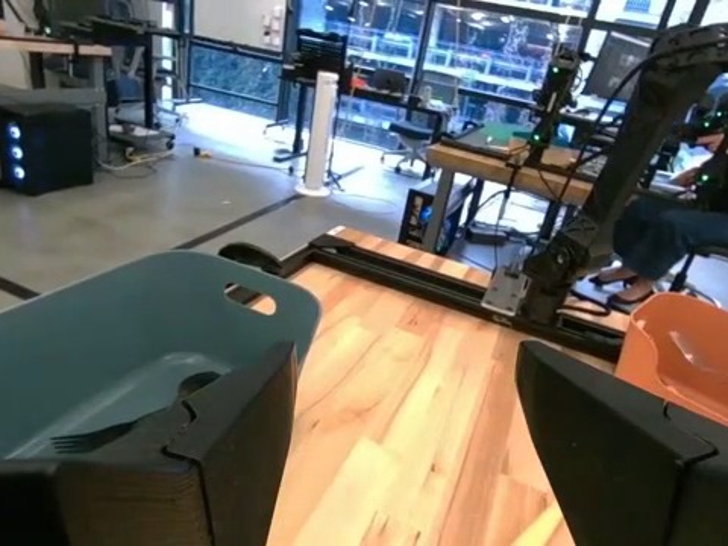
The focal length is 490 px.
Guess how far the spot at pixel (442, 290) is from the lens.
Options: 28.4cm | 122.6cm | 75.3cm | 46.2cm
75.3cm
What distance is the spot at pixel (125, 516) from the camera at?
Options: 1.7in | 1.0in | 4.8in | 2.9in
1.7in
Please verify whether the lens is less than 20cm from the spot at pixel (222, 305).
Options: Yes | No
No
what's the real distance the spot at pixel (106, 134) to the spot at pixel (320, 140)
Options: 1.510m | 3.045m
1.510m
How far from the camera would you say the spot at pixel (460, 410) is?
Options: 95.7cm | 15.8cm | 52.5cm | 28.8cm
52.5cm
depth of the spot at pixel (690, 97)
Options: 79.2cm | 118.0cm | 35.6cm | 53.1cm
53.1cm
